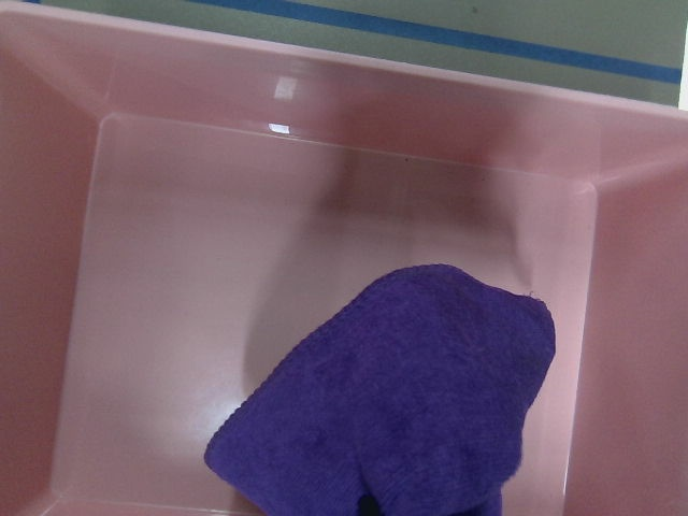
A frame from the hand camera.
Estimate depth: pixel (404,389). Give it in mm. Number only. 178
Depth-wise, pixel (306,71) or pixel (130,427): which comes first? pixel (306,71)
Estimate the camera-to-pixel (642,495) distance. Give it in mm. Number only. 250
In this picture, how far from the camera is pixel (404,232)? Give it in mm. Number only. 300
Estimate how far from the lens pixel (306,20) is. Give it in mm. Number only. 301
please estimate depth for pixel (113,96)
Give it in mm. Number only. 264
